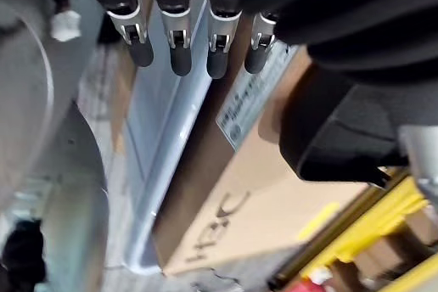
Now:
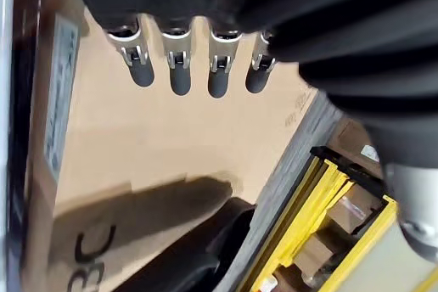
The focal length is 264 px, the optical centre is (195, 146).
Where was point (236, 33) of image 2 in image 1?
on the gripper
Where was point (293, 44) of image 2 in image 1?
on the gripper
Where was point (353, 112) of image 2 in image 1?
on the gripper
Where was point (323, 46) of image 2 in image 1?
on the gripper
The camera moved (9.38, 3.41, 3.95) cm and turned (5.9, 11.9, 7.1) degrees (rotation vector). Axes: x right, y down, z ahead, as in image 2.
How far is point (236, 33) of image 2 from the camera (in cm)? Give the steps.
Match in image 1: it moves with the camera, so can't triangulate
Depth by eye ≈ 11.6 cm
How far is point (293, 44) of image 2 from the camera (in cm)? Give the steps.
Match in image 1: it moves with the camera, so can't triangulate
Depth by eye ≈ 6.1 cm
